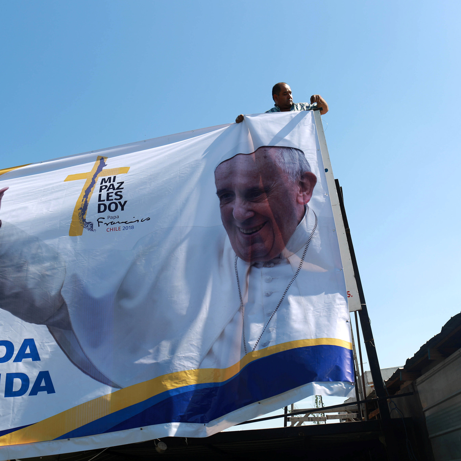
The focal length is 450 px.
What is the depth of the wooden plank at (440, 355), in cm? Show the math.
Edges: (427, 353), (451, 353)
Physical span ≈ 27.1 cm
Span in the image = 451 - 427 = 24 px
Depth = focal length × physical span / span in the image = 450 × 27.1 / 24 = 508.1 cm
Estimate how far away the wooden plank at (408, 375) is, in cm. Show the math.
Edges: (399, 373), (421, 375)
Physical span ≈ 27.9 cm
Span in the image = √((421 - 399)² + (375 - 373)²) = 22 px
Depth = focal length × physical span / span in the image = 450 × 27.9 / 22 = 570.7 cm
